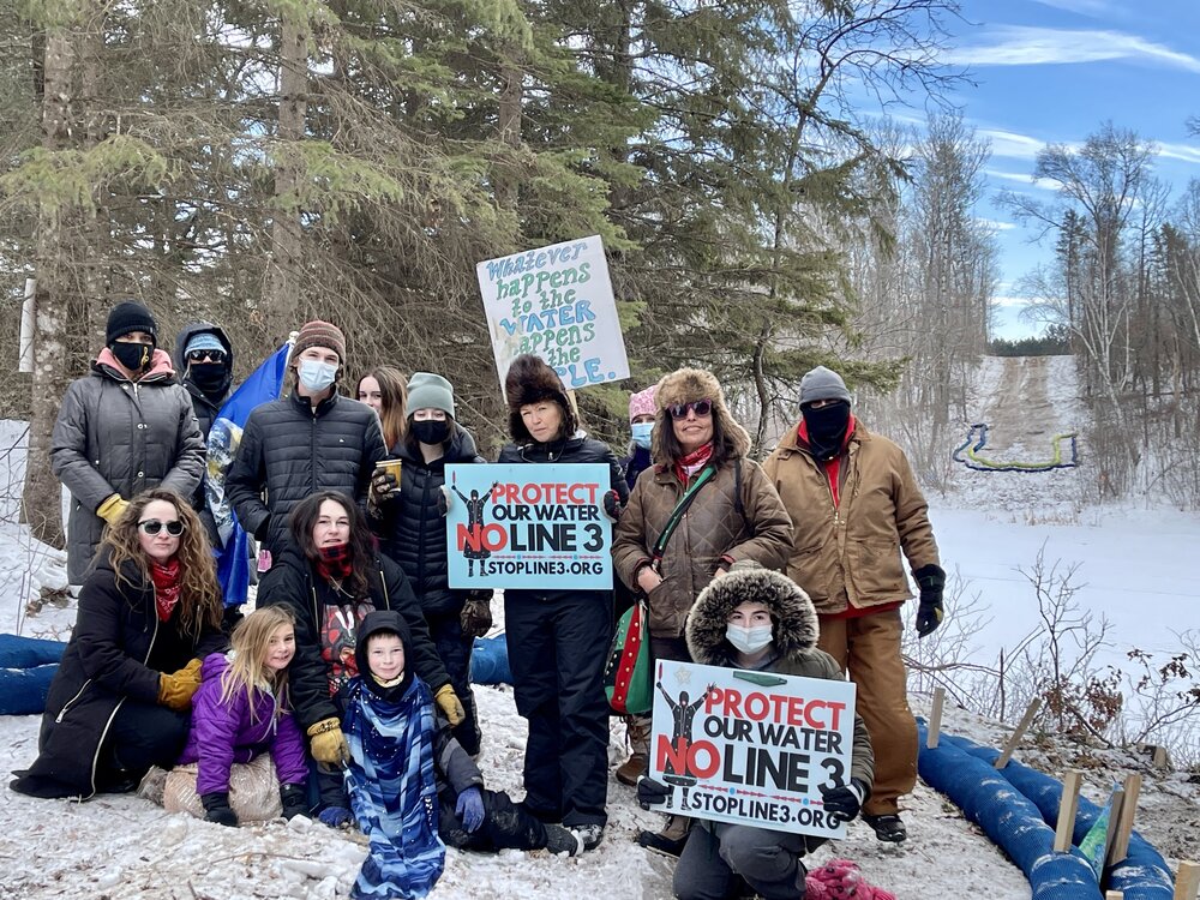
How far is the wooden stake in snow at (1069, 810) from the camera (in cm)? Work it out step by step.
Endpoints: (1074, 769), (1061, 852)
Real size ≈ 38.2 cm
Size in pixels = √((1074 − 1061)² + (852 − 769)²) = 84 px
Focal length ≈ 890 px
Distance from the camera = focal length × real size / size in pixels = 890 × 38.2 / 84 = 404.7 cm
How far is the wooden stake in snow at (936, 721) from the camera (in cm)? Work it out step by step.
Endpoints: (939, 686), (931, 748)
Real size ≈ 40.9 cm
Size in pixels = √((939 − 931)² + (748 − 686)²) = 63 px
Distance from the camera = focal length × real size / size in pixels = 890 × 40.9 / 63 = 577.8 cm
